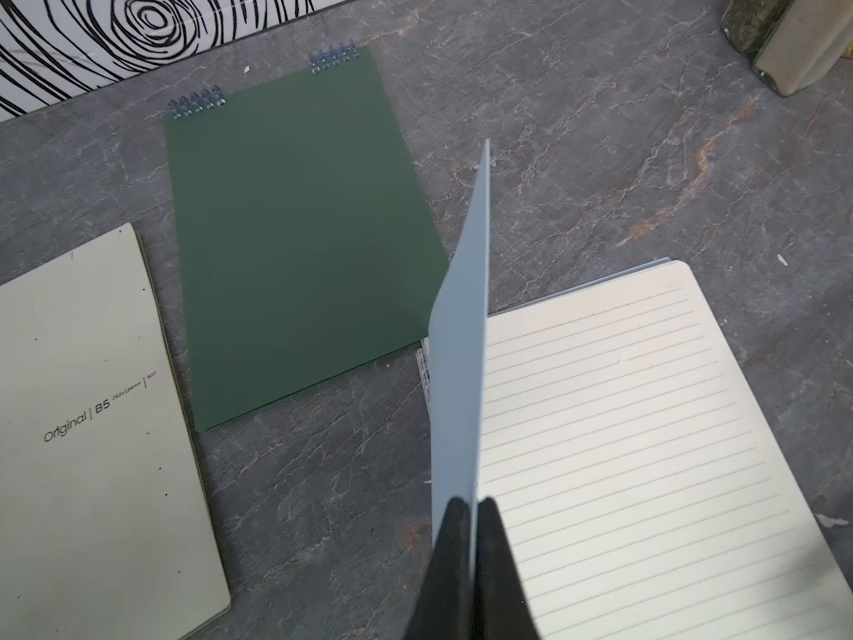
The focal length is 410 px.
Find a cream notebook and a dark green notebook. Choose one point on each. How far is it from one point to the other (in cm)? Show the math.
Cream notebook: pixel (57, 538), depth ≈ 23.7 cm
Dark green notebook: pixel (314, 261), depth ≈ 29.8 cm
Offset in the image plane ≈ 20.0 cm
Depth offset = 29.8 − 23.7 = 6.1 cm
Distance = √(offset in the image plane² + depth offset²) = √(20.0² + 6.1²) = 20.9 cm
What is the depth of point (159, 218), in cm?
32.1
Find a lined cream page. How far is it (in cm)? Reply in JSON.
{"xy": [640, 483], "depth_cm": 23.6}
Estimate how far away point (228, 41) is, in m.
0.42
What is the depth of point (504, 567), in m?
0.07
